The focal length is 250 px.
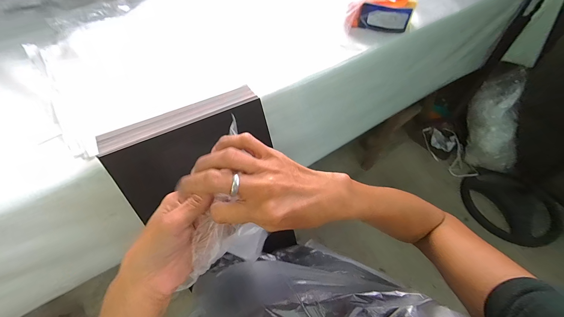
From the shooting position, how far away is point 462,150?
4.703 ft

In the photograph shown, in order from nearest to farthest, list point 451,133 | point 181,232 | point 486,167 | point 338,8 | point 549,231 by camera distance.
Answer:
point 181,232 < point 338,8 < point 549,231 < point 486,167 < point 451,133

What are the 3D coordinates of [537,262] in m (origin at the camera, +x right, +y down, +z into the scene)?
(1.166, 0.475, 1.137)

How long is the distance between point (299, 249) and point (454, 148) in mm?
1386

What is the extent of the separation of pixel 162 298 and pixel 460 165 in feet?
5.254

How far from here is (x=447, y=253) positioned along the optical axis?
297 millimetres

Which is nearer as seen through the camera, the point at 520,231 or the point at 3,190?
the point at 3,190

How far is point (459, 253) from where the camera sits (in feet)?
0.943

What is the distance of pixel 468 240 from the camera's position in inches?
11.93

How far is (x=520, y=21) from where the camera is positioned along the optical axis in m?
1.023

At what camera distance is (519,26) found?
105.4 centimetres

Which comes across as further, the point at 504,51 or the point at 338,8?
the point at 504,51

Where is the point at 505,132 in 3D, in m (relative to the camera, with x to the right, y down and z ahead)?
(1.090, -0.129, 1.212)

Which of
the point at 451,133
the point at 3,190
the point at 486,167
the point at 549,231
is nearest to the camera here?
the point at 3,190

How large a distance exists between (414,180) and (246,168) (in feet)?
4.478

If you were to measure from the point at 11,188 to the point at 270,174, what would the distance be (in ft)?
1.392

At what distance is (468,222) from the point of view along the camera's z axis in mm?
1233

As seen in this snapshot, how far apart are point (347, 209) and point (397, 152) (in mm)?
1305

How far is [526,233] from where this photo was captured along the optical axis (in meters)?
1.157

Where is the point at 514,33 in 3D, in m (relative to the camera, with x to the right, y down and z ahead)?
(1.011, -0.541, 1.083)

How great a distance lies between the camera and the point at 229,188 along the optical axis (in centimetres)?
18.9

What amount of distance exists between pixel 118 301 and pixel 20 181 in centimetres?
31.5

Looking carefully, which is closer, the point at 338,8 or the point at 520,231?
the point at 338,8
